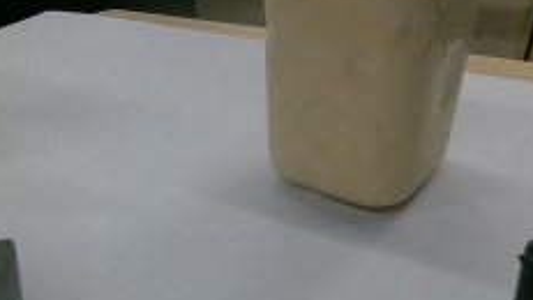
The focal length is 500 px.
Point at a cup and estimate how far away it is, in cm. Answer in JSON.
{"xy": [370, 10], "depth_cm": 19.8}
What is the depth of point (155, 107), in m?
0.385
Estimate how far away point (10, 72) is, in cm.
48.0
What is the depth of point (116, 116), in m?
0.379
